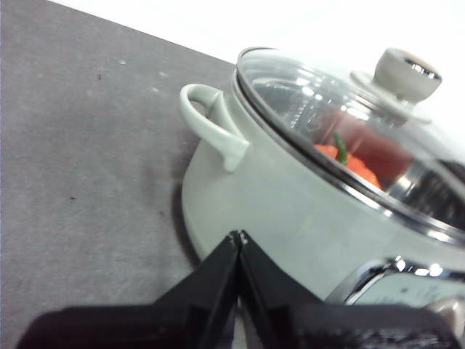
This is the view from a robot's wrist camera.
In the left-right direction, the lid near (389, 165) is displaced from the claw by 148 millimetres right.
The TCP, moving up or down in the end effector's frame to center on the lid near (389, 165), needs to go 33 millimetres down.
